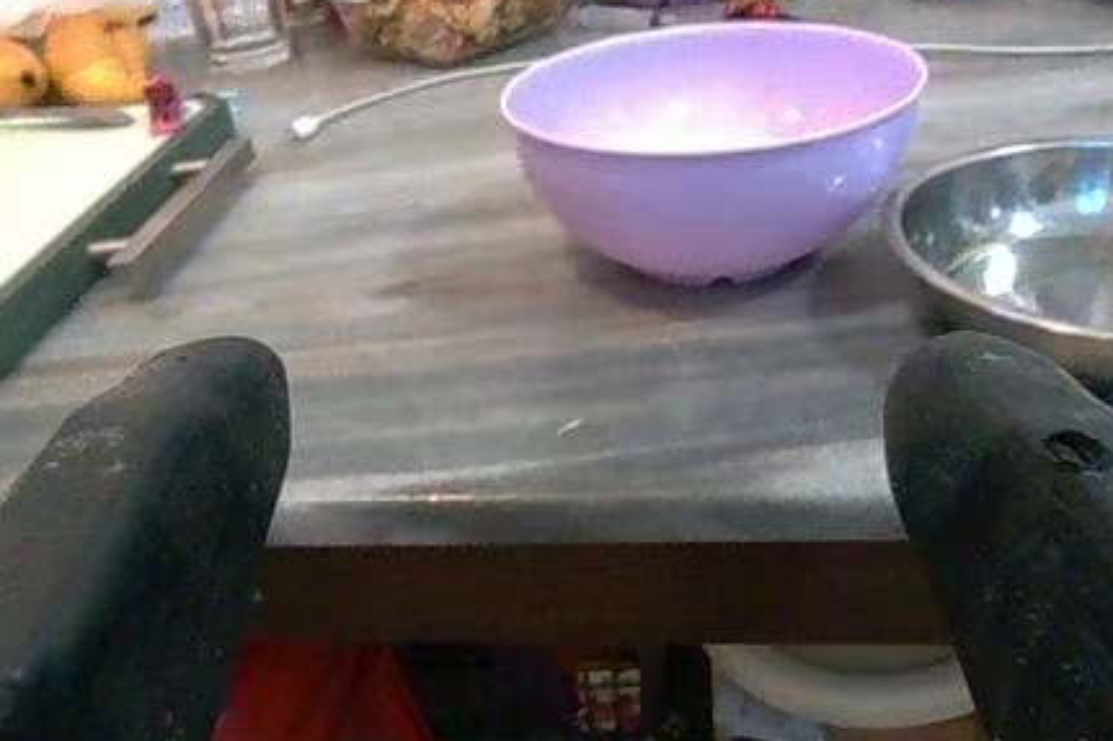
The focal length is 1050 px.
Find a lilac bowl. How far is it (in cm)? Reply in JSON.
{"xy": [698, 182], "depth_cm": 30.6}
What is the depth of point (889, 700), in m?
0.690
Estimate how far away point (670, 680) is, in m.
0.990
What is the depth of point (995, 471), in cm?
8.1
